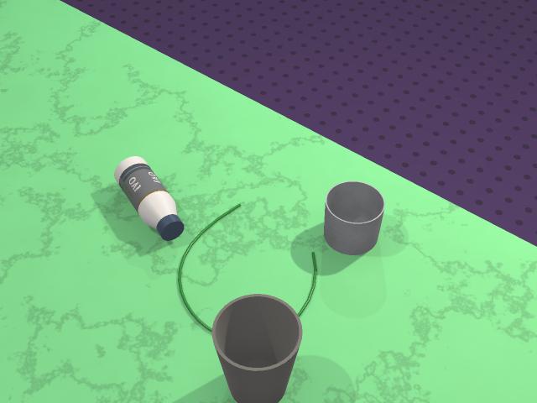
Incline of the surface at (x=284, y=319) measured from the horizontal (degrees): 82
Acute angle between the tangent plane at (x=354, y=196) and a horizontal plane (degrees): 89
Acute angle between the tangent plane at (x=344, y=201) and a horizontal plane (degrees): 88
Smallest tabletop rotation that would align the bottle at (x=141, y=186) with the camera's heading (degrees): 32
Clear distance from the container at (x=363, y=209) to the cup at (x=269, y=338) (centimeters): 15.8
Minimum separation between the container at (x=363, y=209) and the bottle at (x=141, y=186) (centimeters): 16.6
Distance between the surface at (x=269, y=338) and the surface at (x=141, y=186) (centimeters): 26.0
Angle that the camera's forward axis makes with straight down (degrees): 44
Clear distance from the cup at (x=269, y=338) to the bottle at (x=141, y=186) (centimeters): 17.7
